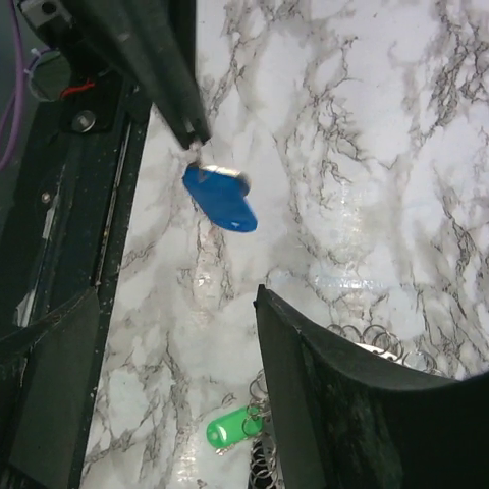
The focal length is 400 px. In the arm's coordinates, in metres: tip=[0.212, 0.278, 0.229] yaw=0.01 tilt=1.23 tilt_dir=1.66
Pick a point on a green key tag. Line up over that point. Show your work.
Green key tag: at (238, 425)
Where the gripper would land: (246, 352)
Error right in the picture: about -0.009 m
Error up in the picture: about -0.058 m
Picture right, in the arm's axes = (cos(yaw), sin(yaw)) = (cos(0.01), sin(0.01)) = (1.000, 0.010)
Picture up, in the arm's axes = (-sin(yaw), cos(yaw)) = (-0.010, 1.000)
Move = error right * picture right + error up * picture up = -0.009 * (1.000, 0.010) + (-0.058) * (-0.010, 1.000) = (-0.008, -0.058) m
New position = tip + move = (0.212, 0.278) + (-0.008, -0.058) = (0.204, 0.220) m
Length of the move = sqrt((-0.008)^2 + (-0.058)^2) = 0.059 m
Lined up to begin with (within 0.02 m)? 0.059 >= 0.02, so no
